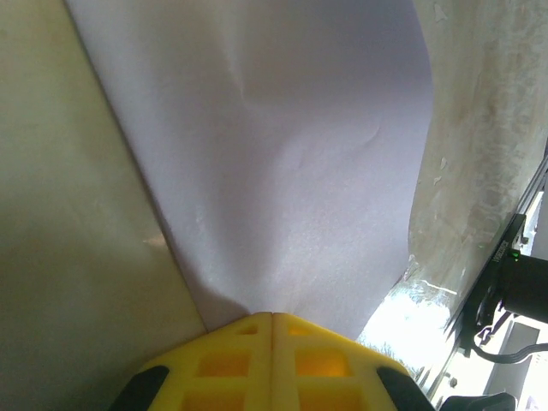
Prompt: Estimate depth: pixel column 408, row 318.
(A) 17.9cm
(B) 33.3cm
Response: (A) 17.9cm

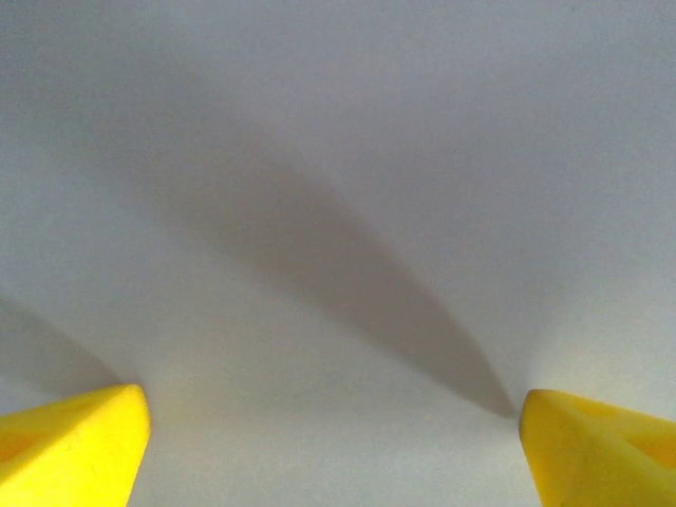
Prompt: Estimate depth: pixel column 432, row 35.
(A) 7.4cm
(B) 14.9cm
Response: (A) 7.4cm

